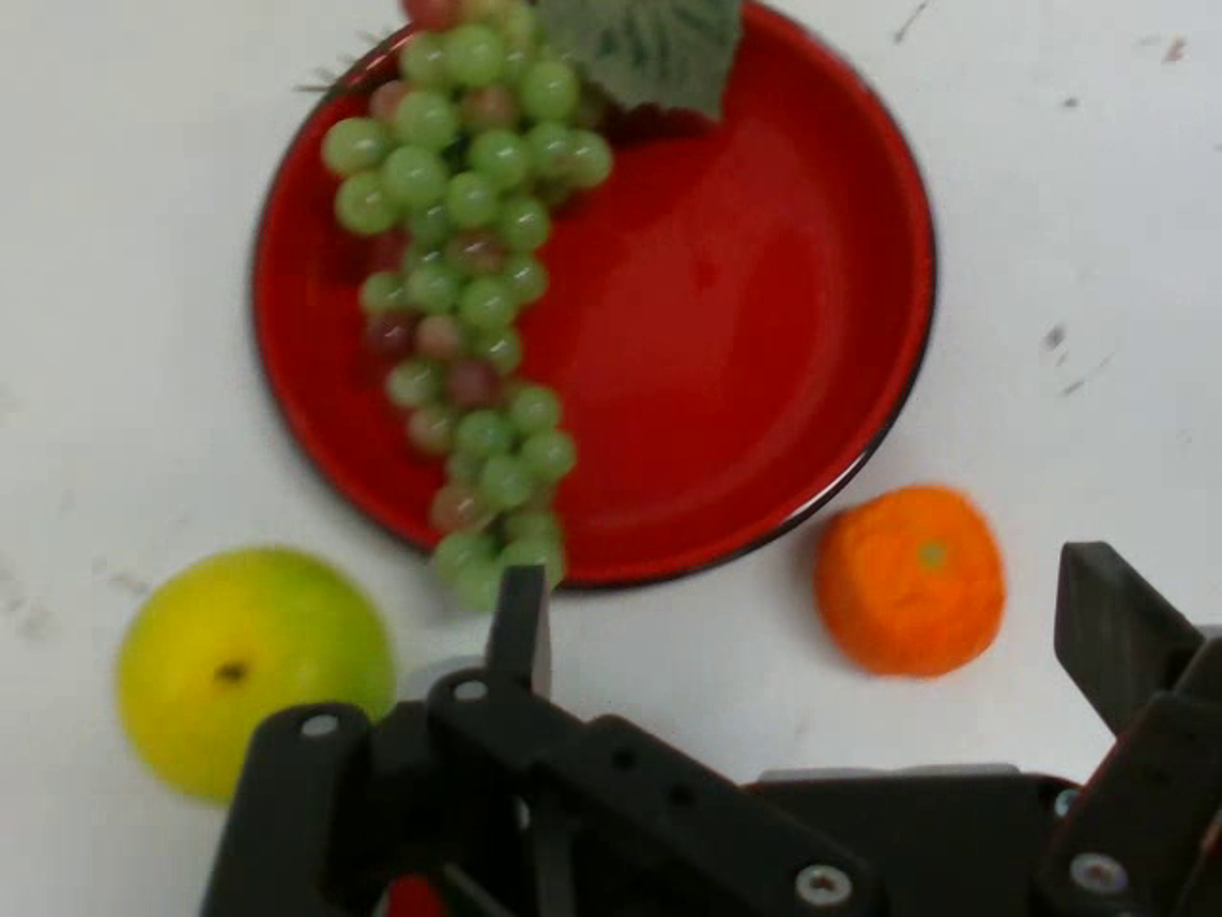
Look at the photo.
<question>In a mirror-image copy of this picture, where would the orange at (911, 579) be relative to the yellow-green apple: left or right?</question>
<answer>left</answer>
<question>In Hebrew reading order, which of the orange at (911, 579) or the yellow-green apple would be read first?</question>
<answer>the orange</answer>
